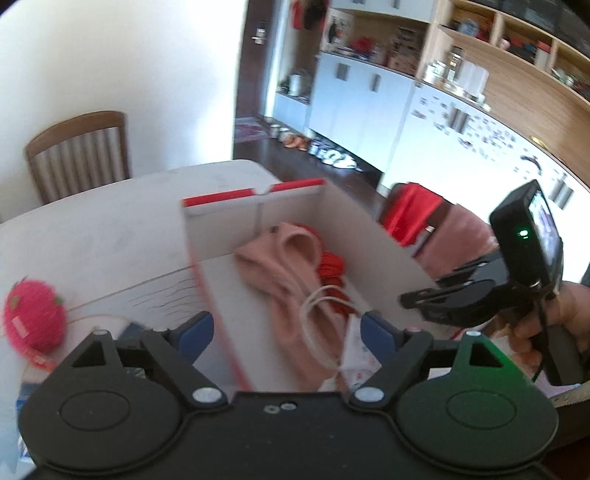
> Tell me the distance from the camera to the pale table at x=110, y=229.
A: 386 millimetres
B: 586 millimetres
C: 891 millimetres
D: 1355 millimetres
A
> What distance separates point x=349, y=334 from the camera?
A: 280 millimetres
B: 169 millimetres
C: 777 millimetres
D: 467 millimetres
A
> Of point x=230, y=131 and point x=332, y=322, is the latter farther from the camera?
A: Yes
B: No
B
